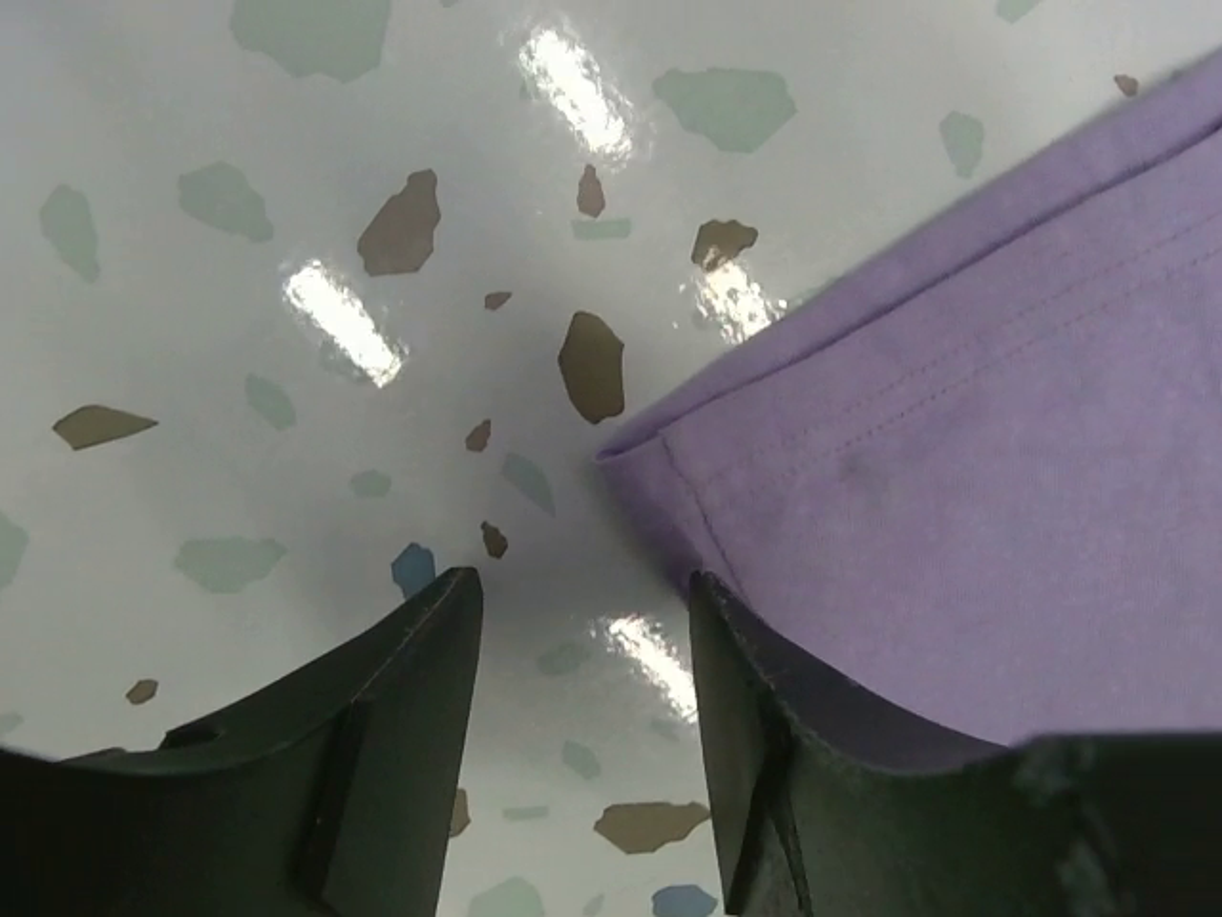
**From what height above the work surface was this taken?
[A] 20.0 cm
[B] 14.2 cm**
[B] 14.2 cm

